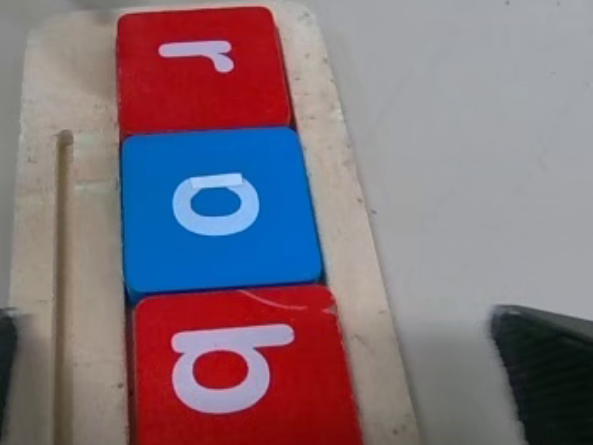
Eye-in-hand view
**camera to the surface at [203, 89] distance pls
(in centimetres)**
12.3 centimetres

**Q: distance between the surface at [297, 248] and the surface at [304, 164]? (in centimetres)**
1.7 centimetres

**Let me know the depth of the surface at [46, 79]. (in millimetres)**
132 millimetres

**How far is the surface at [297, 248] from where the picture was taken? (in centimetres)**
10.8 centimetres

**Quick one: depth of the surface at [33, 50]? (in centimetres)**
13.3 centimetres

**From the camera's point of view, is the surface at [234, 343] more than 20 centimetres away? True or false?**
false

